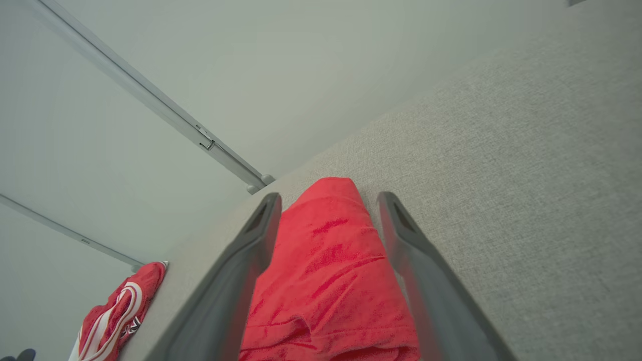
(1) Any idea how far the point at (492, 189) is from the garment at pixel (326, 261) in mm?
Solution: 135
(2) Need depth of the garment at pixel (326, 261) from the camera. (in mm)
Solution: 180
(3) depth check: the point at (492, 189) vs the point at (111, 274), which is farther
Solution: point at (111, 274)
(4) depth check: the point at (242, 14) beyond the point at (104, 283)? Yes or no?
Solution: no
